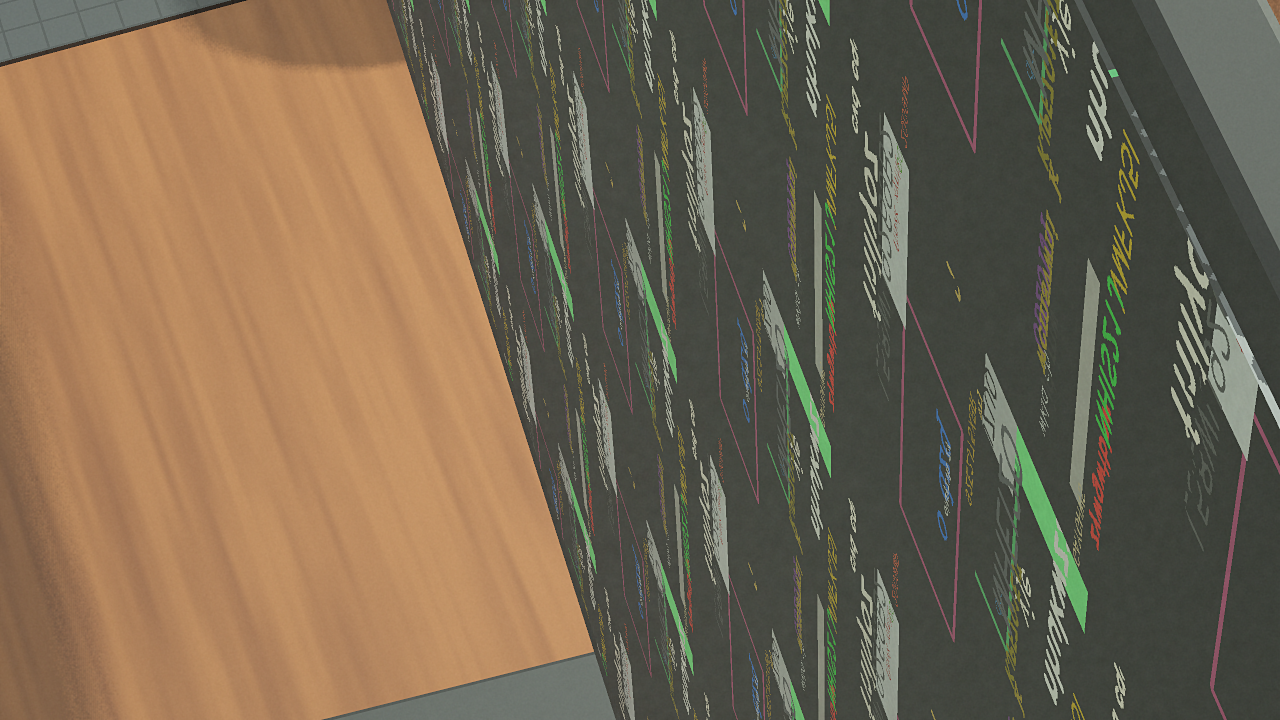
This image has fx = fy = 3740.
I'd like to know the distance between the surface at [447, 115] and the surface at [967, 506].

Best guess: 14.6 in.

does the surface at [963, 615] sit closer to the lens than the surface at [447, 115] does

Yep.

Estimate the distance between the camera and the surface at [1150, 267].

The depth is 9.5 in.

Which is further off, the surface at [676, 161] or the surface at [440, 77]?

I think the surface at [440, 77].

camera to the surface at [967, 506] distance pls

I'd estimate 12.4 in.

